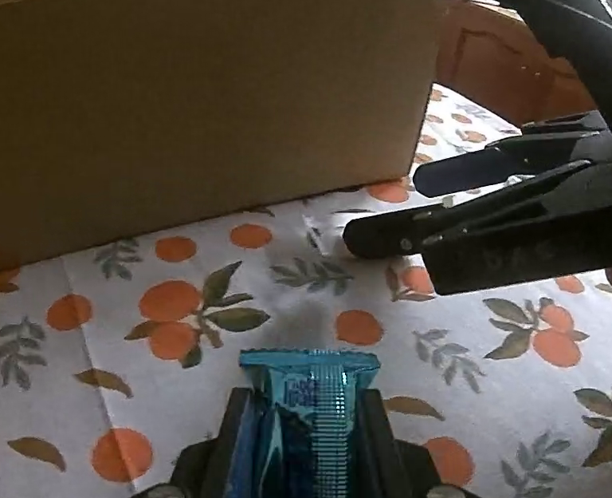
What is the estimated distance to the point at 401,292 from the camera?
0.738 ft

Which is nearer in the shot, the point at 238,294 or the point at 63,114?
the point at 63,114

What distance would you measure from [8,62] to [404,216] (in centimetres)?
16.6

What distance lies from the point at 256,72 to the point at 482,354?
6.28 inches

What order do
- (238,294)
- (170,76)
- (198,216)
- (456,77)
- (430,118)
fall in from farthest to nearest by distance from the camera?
(456,77)
(430,118)
(198,216)
(238,294)
(170,76)

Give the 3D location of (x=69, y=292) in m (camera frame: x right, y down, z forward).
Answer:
(-0.104, 0.018, 0.198)

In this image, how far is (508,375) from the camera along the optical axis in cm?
19.1

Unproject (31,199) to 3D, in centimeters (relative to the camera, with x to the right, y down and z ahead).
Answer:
(-11.9, -2.3, 18.9)

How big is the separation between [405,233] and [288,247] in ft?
0.229

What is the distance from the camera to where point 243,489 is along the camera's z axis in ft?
0.292

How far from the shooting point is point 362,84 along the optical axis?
0.810 ft

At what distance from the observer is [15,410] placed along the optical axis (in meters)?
0.148

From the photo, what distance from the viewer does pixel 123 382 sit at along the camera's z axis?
16.6 cm

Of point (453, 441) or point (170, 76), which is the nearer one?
point (453, 441)

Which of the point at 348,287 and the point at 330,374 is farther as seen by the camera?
the point at 348,287

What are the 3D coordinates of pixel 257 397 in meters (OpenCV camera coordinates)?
(-0.012, 0.036, 0.113)

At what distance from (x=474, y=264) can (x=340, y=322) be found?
7.6 centimetres

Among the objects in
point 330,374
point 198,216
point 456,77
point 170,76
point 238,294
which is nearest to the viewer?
point 330,374

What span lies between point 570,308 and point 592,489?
108 mm

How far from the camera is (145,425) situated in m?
0.154

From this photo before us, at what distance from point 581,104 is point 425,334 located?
4.432 ft

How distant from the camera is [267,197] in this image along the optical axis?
0.863 feet

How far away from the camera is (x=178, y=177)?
226 mm
